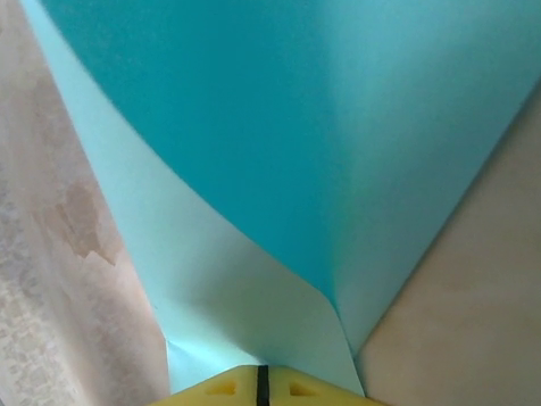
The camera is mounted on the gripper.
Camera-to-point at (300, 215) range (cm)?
7.3
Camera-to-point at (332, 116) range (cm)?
6.3
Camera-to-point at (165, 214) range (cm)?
8.9
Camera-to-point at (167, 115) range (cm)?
7.7
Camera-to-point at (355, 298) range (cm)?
7.0
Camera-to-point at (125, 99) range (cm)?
7.8
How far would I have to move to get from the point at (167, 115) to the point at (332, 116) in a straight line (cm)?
3.0
